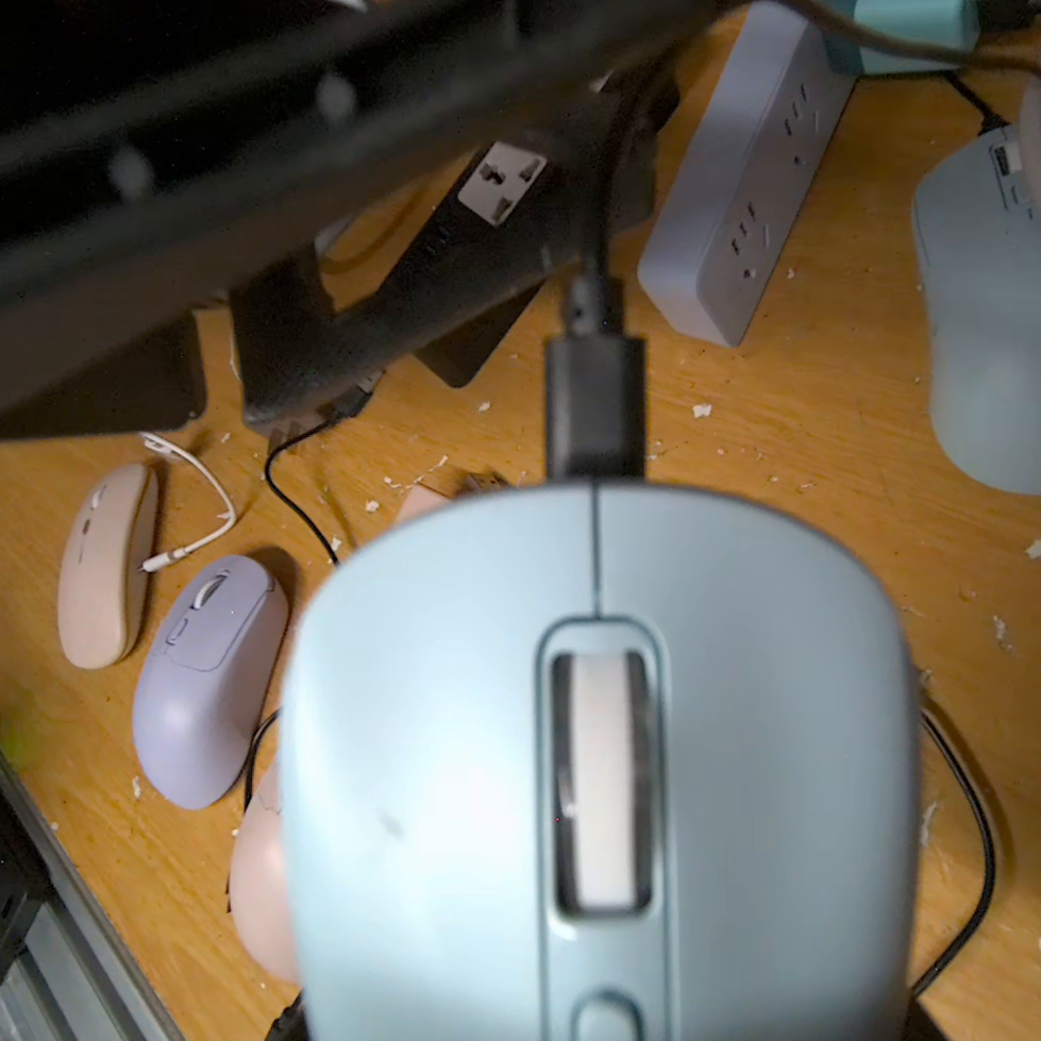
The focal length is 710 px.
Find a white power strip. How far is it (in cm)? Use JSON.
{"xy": [779, 98], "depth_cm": 24.3}
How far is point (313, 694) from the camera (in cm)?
6.1
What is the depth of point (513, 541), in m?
0.06
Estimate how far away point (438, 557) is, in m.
0.06
